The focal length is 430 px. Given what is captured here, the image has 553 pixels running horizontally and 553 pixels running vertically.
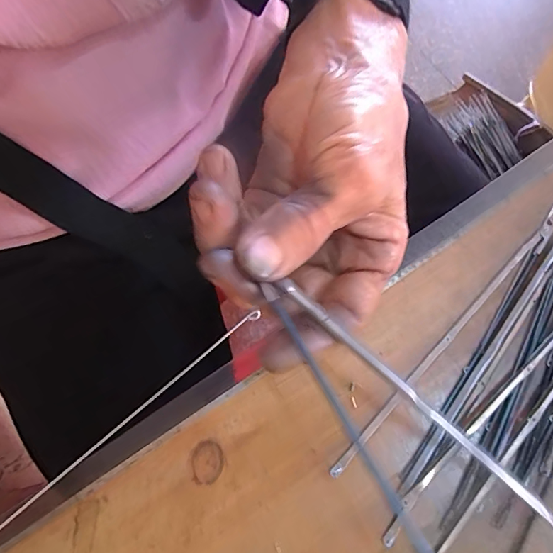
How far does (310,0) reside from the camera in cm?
21.2

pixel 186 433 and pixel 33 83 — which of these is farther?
pixel 33 83

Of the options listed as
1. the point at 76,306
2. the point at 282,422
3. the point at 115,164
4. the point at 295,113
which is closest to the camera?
the point at 295,113

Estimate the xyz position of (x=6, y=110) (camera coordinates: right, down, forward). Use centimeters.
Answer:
(-13.5, -8.4, 25.6)

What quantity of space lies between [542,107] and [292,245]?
1.011 metres

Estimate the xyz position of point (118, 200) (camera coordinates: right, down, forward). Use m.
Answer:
(-0.097, -0.047, 0.303)

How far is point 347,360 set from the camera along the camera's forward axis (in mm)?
223

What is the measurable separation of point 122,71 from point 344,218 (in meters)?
0.173

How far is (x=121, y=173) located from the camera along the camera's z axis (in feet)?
0.958

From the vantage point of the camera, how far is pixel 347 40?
195 millimetres

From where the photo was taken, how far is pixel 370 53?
0.620 feet

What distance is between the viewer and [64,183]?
0.934ft

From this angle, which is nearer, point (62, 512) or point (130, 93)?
point (62, 512)

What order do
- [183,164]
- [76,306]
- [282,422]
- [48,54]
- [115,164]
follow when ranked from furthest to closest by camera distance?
[76,306], [183,164], [115,164], [48,54], [282,422]

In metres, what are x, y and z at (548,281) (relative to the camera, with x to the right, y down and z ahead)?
(0.152, 0.003, 0.217)

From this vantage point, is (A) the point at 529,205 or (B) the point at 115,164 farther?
(B) the point at 115,164

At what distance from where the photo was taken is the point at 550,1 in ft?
3.451

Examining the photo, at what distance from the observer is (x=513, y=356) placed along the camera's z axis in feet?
0.682

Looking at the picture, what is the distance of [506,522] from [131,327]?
0.298 meters

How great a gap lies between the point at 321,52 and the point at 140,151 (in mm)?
139

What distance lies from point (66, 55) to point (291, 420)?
224 millimetres

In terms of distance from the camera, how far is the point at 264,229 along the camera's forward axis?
160 mm

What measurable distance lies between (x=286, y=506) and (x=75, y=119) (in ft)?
0.782
